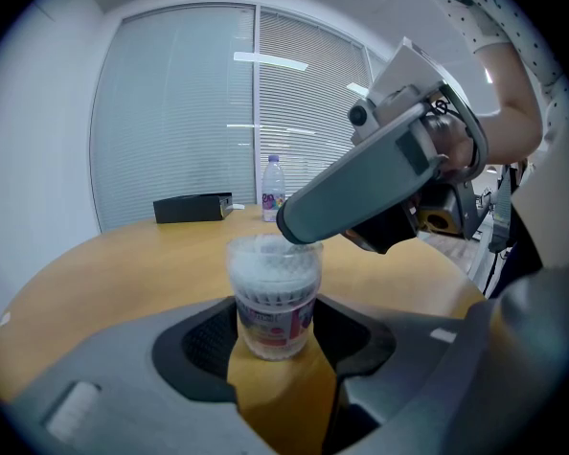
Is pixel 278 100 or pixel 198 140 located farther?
pixel 278 100

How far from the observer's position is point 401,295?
0.137 metres

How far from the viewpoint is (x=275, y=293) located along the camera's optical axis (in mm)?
62

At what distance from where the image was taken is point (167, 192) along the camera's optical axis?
664 millimetres

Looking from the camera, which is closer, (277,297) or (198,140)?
(277,297)

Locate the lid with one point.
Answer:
[274, 244]

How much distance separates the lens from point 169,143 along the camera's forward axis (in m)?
0.589

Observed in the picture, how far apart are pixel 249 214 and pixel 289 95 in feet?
2.828

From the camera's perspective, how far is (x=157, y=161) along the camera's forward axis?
59.2 cm

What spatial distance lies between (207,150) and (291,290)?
89.1 centimetres

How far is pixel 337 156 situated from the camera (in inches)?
40.14

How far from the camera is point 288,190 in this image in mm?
954

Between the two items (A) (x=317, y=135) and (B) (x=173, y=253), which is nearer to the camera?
(B) (x=173, y=253)

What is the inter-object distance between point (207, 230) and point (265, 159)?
0.646m

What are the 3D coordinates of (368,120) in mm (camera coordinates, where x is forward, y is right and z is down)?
(93, 70, -87)

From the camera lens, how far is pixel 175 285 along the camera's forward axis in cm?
14.9

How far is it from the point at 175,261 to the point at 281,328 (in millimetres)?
227

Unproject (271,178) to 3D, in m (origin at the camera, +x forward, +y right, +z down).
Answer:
(0.406, -0.037, -0.143)

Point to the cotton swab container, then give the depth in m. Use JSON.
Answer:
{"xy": [274, 295], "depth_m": 0.062}
